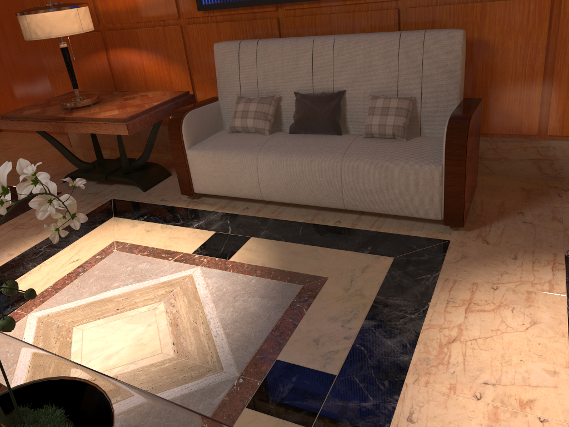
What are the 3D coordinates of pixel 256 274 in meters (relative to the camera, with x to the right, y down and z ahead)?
(-0.13, 0.39, 2.40)

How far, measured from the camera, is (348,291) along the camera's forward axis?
2196 millimetres

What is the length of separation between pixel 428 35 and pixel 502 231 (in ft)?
3.63

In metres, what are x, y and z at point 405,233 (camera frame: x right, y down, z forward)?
(0.64, 0.21, 2.59)

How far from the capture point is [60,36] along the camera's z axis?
3.36m

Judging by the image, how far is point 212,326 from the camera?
2085 millimetres

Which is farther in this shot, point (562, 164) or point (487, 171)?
point (487, 171)

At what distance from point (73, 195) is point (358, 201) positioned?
85.3 inches

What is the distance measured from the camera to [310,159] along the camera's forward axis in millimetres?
2749

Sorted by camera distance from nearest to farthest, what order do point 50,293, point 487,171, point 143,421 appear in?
point 143,421
point 50,293
point 487,171

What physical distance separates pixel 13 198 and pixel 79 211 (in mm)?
756

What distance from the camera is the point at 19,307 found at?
2.38 m

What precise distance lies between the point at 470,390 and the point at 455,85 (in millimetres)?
1639

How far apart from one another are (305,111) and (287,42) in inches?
17.8

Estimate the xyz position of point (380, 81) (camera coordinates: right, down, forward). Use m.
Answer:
(0.55, -0.64, 2.81)

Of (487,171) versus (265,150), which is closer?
(265,150)

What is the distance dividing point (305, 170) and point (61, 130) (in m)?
1.74

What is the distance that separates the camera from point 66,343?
2.09 metres

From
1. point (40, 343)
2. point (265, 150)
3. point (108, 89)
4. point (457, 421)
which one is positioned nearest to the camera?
point (457, 421)

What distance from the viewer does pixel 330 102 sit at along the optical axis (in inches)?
115

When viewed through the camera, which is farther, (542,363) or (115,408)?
(542,363)

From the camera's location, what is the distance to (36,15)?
310cm

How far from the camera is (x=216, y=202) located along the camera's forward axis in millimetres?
3217
